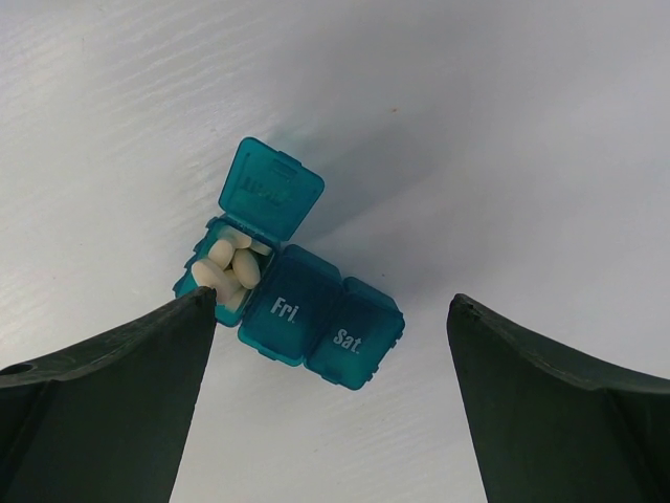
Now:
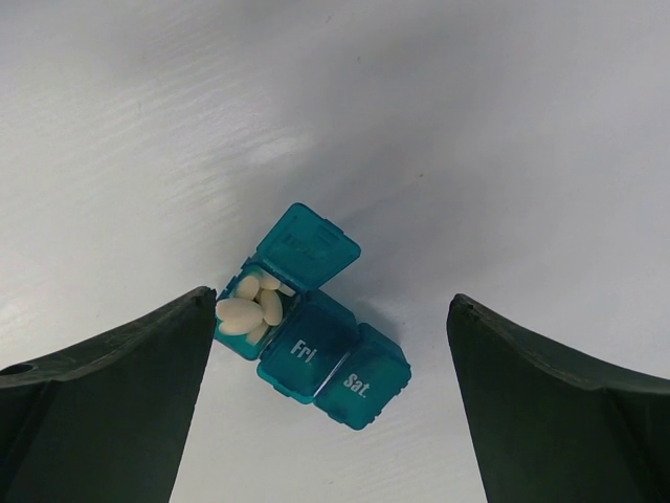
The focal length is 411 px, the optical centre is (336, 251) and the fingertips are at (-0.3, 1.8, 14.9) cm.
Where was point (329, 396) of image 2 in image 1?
[320, 356]
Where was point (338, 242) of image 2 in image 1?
[298, 177]
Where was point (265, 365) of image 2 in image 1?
[246, 329]
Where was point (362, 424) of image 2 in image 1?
[360, 384]
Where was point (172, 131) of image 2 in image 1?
[121, 69]
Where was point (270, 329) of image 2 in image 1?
[249, 293]
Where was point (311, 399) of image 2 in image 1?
[300, 361]
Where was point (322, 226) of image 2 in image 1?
[278, 160]
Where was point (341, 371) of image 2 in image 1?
[329, 327]
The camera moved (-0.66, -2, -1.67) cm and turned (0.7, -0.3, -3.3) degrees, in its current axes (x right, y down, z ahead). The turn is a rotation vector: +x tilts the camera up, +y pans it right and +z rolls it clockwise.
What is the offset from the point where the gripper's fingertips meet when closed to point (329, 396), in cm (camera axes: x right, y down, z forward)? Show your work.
Match in image 1: (320, 356)
Lens distortion: small
Without the rotation = (320, 356) rotated by (-0.7, 0.3, 3.3) degrees = (316, 360)
Parallax in y = 360 − 396 = -36 px
Pixels from centre = 360 − 251 = 109 px
Depth = (focal length × move down − pixels from centre × move ahead) / parallax = (411 × (-2) − 109 × (-1.67)) / (-36) = (-822 − (-182.03)) / (-36) = -639.97 / (-36) = 17.8 cm
Right of the camera = (x − centre x) × depth / focal length = (329 − 336) × 17.8 / 411 = -0.3 cm
Down from the camera = (y − centre y) × depth / focal length = (396 − 251) × 17.8 / 411 = 6.3 cm
From the fingertips = (right, down, depth) − fingertips = (-0.3, 6.3, 17.8) − (-0.3, 1.8, 14.9) = (0.0, 4.5, 2.9) cm
Would the fingertips close on that exact spot? no
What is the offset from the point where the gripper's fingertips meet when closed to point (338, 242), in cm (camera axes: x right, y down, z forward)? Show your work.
Match in image 1: (298, 177)
Lens distortion: small
Without the rotation = (298, 177) rotated by (-0.7, 0.3, 3.3) degrees = (304, 180)
Parallax in y = 180 − 242 = -62 px
Pixels from centre = 180 − 251 = -71 px
Depth = (focal length × move down − pixels from centre × move ahead) / parallax = (411 × (-2) − (-71) × (-1.67)) / (-62) = (-822 − 118.57) / (-62) = -940.57 / (-62) = 15.2 cm
Right of the camera = (x − centre x) × depth / focal length = (338 − 336) × 15.2 / 411 = 0.1 cm
Down from the camera = (y − centre y) × depth / focal length = (242 − 251) × 15.2 / 411 = -0.3 cm
From the fingertips = (right, down, depth) − fingertips = (0.1, -0.3, 15.2) − (-0.3, 1.8, 14.9) = (0.4, -2.1, 0.3) cm
Would the fingertips close on that exact spot? no
